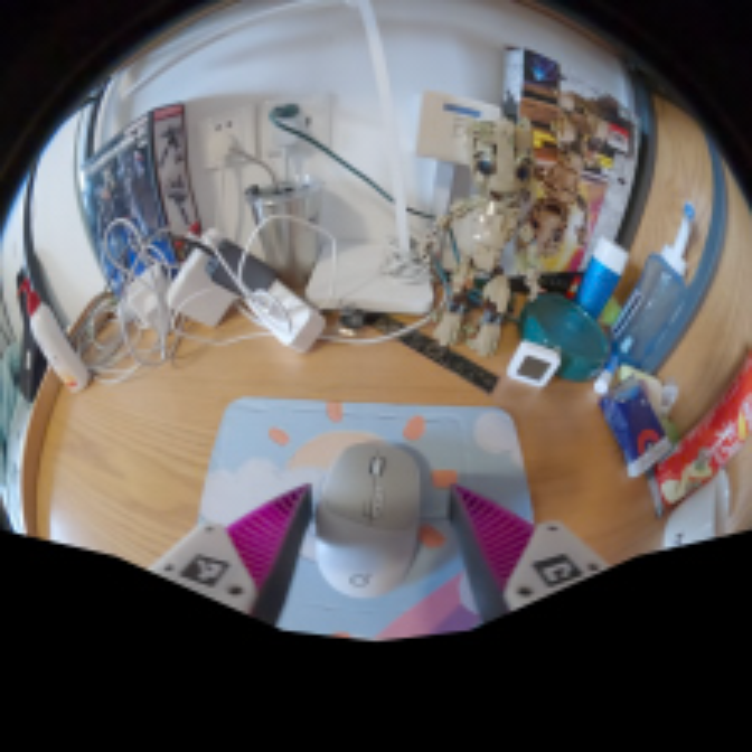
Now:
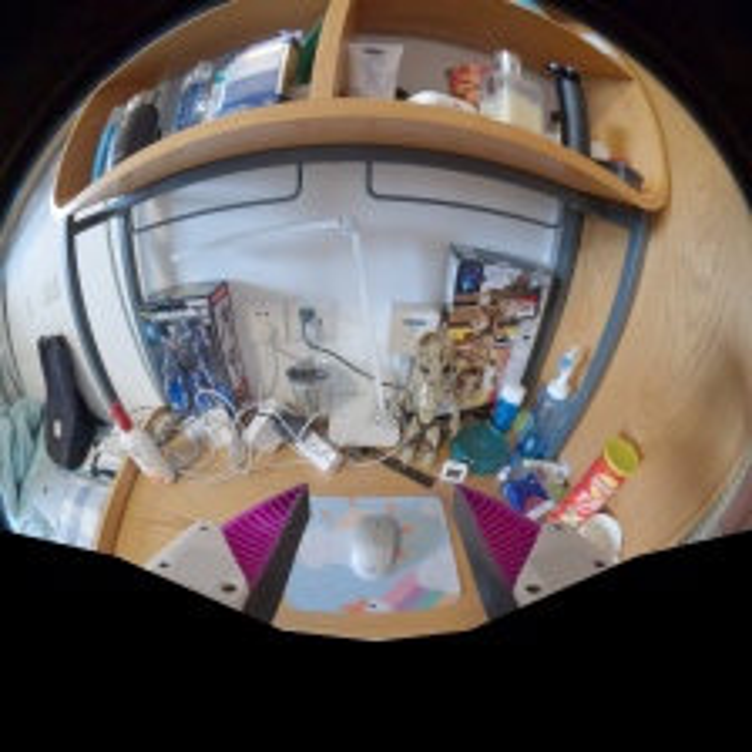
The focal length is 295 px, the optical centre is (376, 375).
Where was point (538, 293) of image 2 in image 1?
[630, 129]
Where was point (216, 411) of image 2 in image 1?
[147, 272]
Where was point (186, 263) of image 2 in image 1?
[142, 104]
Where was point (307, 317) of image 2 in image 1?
[286, 114]
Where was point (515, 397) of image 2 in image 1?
[616, 261]
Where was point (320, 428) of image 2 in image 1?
[294, 282]
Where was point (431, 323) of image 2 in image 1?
[488, 114]
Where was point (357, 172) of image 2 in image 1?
out of view
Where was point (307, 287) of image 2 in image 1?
[290, 80]
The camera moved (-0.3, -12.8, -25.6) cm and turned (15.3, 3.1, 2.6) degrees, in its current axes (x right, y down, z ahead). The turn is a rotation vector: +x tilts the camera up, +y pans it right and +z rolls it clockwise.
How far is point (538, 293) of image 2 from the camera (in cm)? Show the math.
In image 1: (630, 129)
Lens distortion: too large to triangulate
Estimated depth ≈ 47.4 cm
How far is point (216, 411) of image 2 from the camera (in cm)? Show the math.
In image 1: (147, 272)
Lens distortion: too large to triangulate
Estimated depth ≈ 56.6 cm
